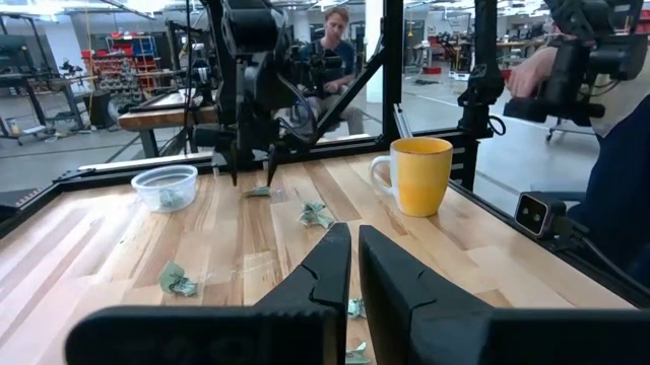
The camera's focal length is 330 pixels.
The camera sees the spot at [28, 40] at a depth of 375.9 centimetres.
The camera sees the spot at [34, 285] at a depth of 38.9 centimetres.
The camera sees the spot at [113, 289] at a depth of 37.6 centimetres.
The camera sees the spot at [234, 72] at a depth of 64.3 centimetres.
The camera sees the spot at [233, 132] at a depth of 53.5 centimetres.
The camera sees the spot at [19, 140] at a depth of 427.7 centimetres.
